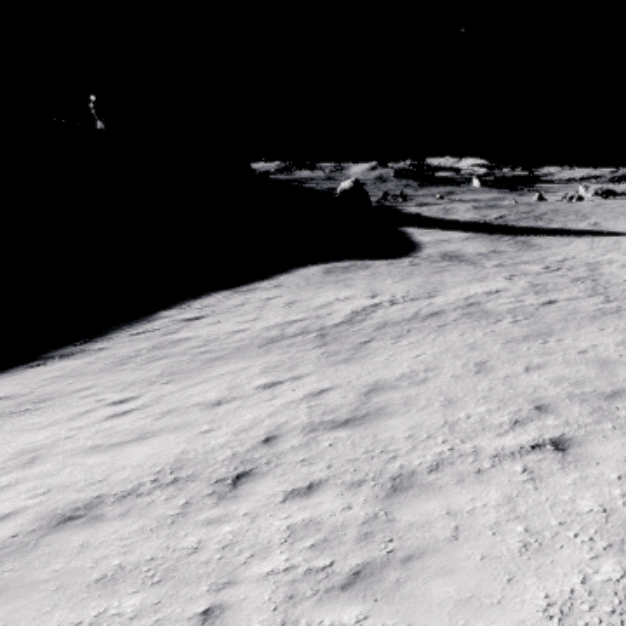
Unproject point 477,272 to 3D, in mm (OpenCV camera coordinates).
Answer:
(7678, -2007, 26933)

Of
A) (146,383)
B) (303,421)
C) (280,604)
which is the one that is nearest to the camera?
(280,604)

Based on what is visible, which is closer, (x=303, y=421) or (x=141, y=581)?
(x=141, y=581)

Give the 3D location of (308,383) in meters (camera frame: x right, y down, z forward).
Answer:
(-0.13, 1.47, 12.08)

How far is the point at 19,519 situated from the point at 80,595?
2487 mm

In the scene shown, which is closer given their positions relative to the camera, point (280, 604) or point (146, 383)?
point (280, 604)

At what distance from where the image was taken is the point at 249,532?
6399 mm

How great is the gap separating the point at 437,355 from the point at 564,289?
9.31 m

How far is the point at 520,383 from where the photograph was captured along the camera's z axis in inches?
397

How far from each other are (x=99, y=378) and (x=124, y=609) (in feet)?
34.7

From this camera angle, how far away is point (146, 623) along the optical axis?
500 centimetres

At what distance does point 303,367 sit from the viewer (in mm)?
13373

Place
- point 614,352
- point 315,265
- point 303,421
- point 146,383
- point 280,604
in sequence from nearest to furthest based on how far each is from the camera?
point 280,604 → point 303,421 → point 614,352 → point 146,383 → point 315,265

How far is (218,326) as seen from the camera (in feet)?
64.8

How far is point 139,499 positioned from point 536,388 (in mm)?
6520

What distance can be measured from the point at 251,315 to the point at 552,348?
1138 centimetres

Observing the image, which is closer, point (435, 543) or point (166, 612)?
point (166, 612)

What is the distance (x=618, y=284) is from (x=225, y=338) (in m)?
13.4

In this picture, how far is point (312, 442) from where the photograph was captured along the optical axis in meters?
8.76

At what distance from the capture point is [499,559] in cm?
533

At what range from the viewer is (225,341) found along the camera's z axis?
17341mm

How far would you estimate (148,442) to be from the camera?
9715 mm

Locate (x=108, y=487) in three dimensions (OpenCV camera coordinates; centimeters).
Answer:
(-296, 250, 805)
